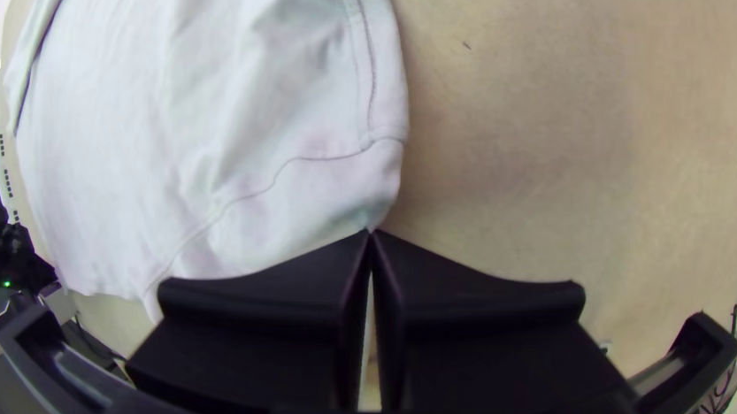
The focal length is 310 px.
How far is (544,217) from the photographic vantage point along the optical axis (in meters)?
0.121

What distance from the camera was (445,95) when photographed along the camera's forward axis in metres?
0.111

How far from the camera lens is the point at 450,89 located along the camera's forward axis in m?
0.109

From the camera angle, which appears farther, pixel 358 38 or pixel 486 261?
pixel 486 261

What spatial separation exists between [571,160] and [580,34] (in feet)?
0.182

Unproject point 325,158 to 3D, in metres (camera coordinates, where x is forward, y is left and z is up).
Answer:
(0.118, 0.017, 0.019)

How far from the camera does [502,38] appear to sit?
97mm

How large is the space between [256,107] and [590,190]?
15.4cm

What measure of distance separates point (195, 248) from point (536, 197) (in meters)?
0.177

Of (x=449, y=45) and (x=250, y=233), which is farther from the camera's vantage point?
(x=250, y=233)

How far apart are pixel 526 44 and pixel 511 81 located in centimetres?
1.7

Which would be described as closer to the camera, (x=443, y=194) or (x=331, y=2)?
(x=331, y=2)

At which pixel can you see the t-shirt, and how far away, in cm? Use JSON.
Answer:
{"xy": [212, 115], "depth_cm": 13.3}

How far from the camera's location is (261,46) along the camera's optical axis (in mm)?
110

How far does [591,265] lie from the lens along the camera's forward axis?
125 millimetres

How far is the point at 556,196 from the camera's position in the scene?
116 millimetres

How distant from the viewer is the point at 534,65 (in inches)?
3.88

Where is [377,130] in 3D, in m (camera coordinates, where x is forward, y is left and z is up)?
(0.109, -0.003, 0.028)
